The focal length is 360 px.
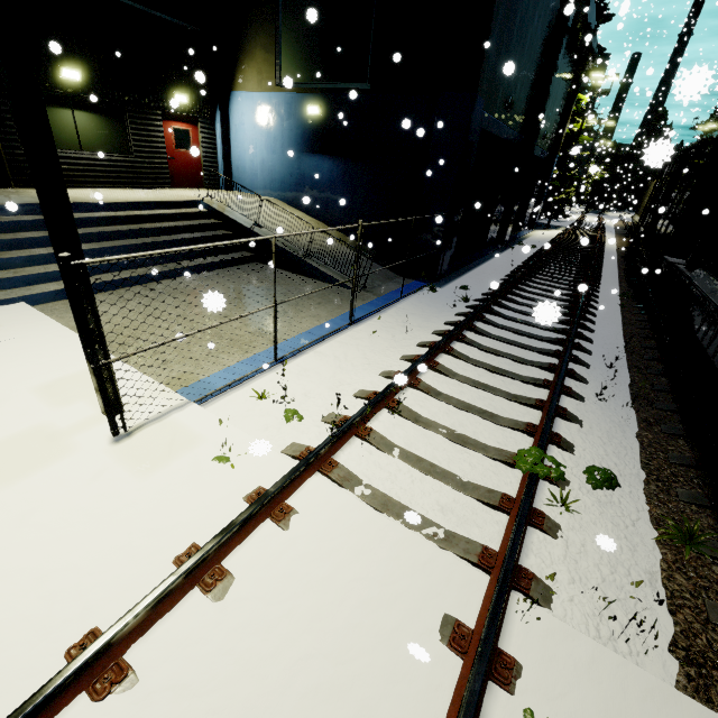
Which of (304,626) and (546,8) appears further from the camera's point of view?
(546,8)

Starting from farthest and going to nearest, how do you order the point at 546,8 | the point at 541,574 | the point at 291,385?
the point at 546,8 → the point at 291,385 → the point at 541,574

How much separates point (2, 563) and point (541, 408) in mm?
6219

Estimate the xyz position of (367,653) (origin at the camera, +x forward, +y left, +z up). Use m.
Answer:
(2.52, -0.06, -2.06)

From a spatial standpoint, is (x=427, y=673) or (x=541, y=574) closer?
(x=427, y=673)

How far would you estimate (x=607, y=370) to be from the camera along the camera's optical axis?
6.96m

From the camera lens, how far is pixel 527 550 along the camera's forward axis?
11.2 ft

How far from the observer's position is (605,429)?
5.37 metres

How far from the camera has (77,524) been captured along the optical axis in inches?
123

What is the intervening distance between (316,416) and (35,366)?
4097 millimetres

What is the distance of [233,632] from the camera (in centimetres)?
255

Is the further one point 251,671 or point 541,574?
point 541,574

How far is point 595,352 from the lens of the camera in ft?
25.5

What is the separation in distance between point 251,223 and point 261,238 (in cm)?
748

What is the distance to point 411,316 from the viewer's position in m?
8.78

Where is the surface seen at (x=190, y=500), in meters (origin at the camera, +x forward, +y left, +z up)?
(3.44, 1.62, -1.36)

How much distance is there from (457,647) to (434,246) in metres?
10.6

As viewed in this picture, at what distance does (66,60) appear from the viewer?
1007cm

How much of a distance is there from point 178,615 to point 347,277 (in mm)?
8944

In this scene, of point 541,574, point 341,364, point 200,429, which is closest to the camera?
point 541,574

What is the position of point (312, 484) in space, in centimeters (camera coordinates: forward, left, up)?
(376, 49, -131)

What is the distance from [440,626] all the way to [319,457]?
1.91 meters

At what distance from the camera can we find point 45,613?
2.54m
